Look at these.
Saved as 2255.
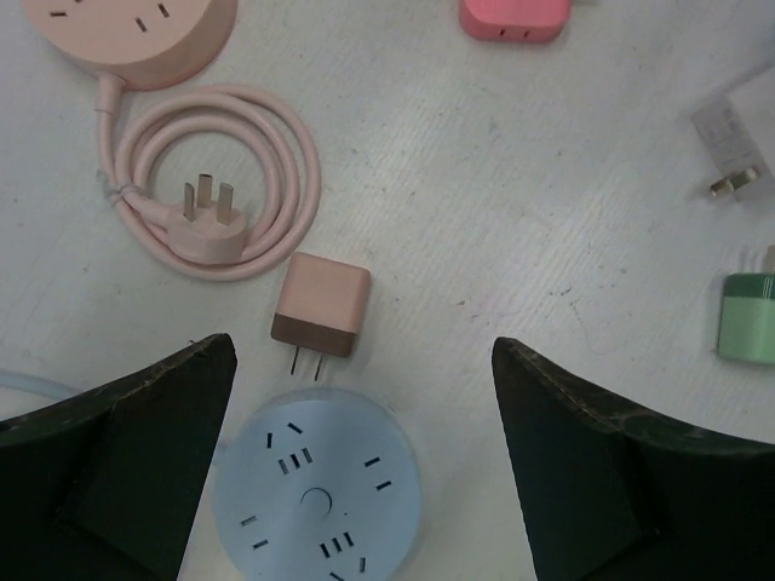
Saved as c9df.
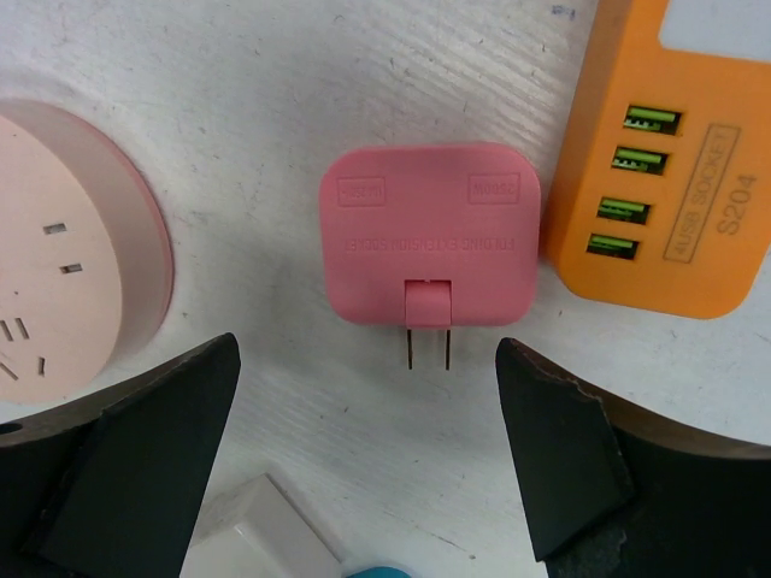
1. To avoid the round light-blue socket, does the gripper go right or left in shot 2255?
Right.
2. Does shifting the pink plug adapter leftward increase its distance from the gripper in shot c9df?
No.
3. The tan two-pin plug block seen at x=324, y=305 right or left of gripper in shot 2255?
Left.
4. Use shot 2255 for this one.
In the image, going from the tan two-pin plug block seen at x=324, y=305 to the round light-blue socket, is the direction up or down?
Down.
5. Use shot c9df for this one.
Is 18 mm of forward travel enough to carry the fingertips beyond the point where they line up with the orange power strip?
Yes.
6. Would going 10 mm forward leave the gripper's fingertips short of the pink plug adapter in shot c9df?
Yes.
